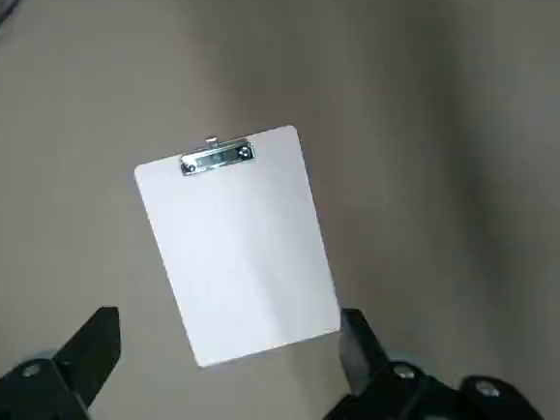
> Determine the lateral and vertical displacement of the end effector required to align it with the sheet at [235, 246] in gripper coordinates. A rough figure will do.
Move the gripper 1 inch left and 3 inches down.
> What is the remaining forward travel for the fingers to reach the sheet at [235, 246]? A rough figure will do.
14 inches from the fingertips.
